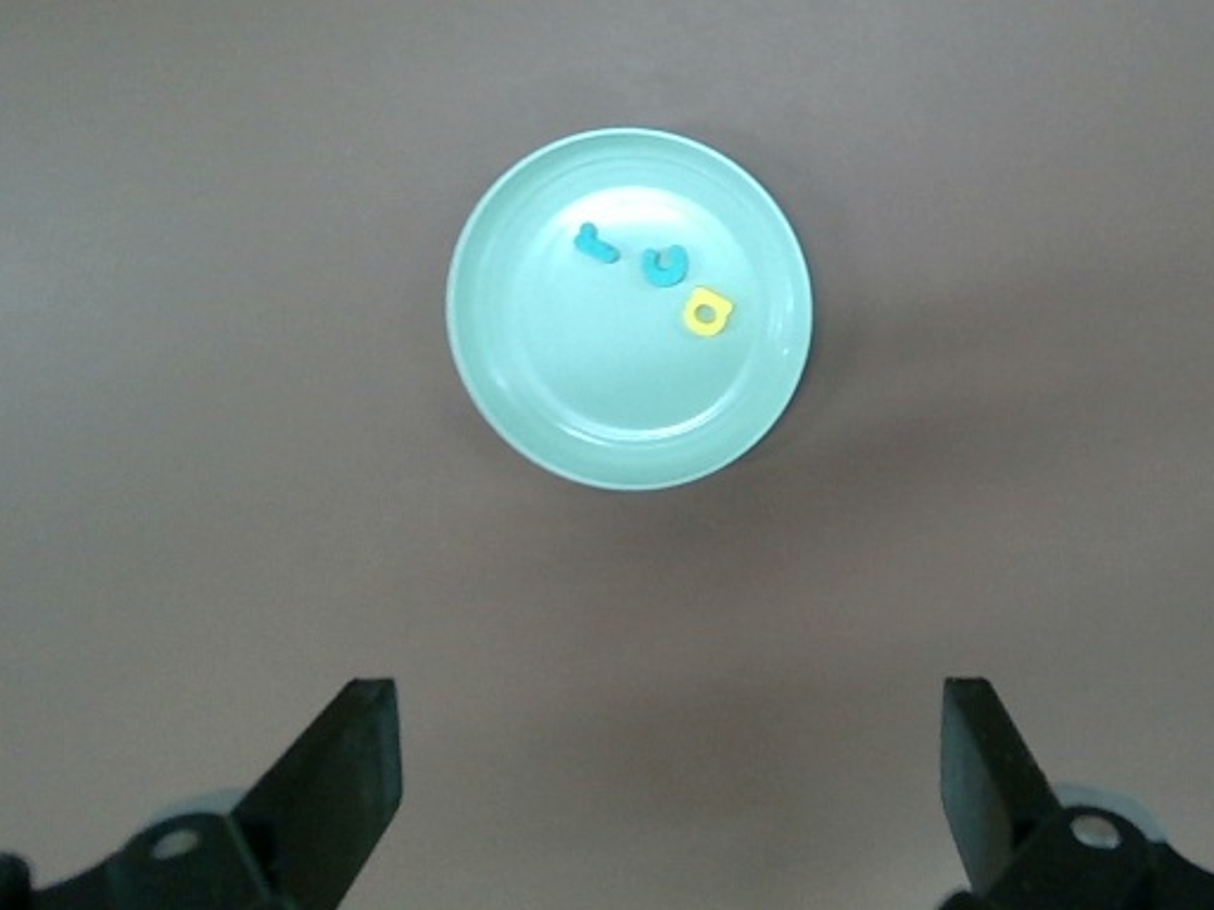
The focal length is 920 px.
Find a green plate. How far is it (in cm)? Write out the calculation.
Location: (621, 374)
Edge pixels: (447, 308), (811, 308)
Apparent span = 811 - 447 = 364 px
Physical span ≈ 19.7 cm
Depth = focal length × physical span / apparent span = 920 × 19.7 / 364 = 49.8 cm
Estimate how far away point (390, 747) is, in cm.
14.8
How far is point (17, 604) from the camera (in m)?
0.56
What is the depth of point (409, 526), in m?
0.55
